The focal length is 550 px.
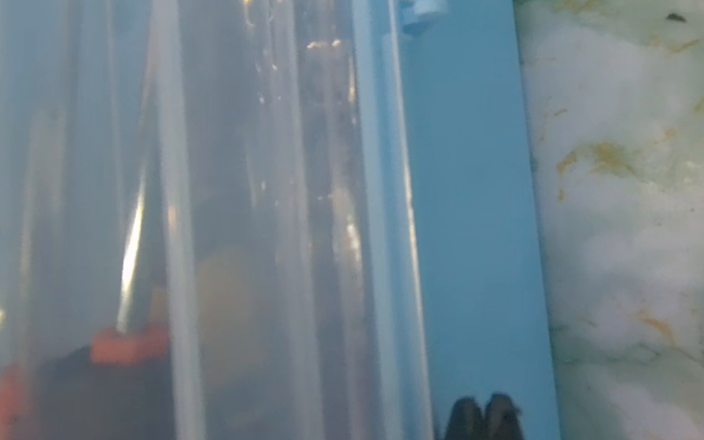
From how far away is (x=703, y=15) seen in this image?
0.114 meters

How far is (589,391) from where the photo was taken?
0.490 feet

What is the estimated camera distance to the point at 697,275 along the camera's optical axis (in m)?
0.125

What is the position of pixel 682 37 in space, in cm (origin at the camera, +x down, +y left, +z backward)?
(-4.2, -8.2, -11.8)

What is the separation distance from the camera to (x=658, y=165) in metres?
0.127

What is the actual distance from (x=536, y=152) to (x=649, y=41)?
0.138ft

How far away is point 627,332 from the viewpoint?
139 mm

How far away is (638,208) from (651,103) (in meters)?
0.026

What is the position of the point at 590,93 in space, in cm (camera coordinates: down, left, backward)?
(-3.2, -6.5, -13.6)

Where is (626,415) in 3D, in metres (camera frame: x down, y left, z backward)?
(0.048, -0.073, -0.143)

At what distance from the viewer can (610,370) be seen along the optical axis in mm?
144

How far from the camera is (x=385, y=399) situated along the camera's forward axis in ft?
0.303

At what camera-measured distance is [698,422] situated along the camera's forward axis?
130mm

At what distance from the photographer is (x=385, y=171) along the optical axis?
0.090 meters

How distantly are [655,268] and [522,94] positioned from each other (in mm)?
57

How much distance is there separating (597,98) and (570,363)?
0.228 feet
